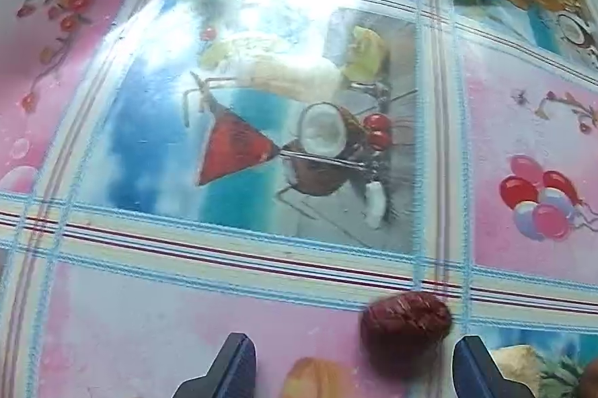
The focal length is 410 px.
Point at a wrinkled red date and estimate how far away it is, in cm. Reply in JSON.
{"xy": [404, 324], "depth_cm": 12.8}
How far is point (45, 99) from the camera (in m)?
0.136
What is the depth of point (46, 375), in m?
0.108
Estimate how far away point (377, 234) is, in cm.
15.0
